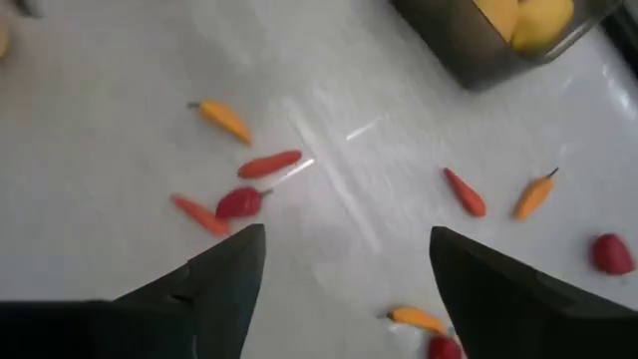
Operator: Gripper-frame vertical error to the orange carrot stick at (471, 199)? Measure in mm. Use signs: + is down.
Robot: 67
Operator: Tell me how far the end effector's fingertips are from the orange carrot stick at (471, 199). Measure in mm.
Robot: 234
